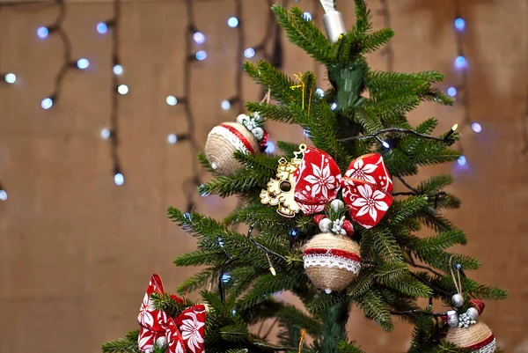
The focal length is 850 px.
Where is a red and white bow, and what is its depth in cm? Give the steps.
Location: (353, 184)
Opposite edges: (294, 175), (392, 195)
Size in the image = √((392 - 294)² + (195 - 175)²) = 100 px
True size ≈ 13.5 cm
Depth = focal length · true size / size in the image = 850 · 13.5 / 100 = 114.8 cm
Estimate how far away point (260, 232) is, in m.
1.25
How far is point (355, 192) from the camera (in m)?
1.14
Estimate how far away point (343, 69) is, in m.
1.34
